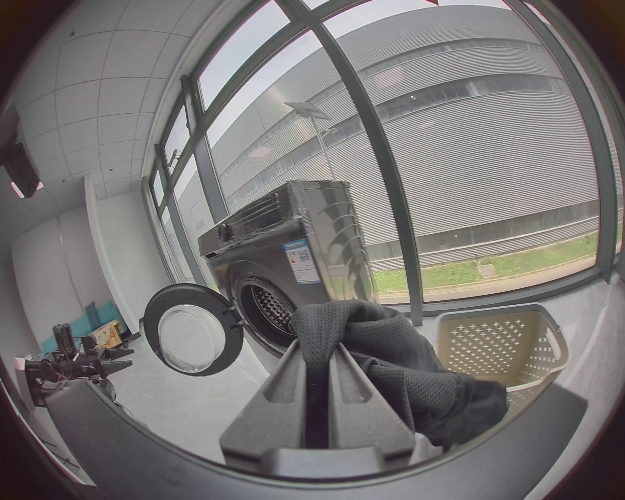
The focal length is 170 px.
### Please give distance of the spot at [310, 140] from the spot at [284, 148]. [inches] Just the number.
8.5

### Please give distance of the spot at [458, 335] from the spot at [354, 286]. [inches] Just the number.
15.5

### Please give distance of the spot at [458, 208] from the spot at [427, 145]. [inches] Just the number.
13.0

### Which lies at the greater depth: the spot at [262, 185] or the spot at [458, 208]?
spot at [262, 185]

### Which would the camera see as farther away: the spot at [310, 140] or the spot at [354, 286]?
spot at [310, 140]

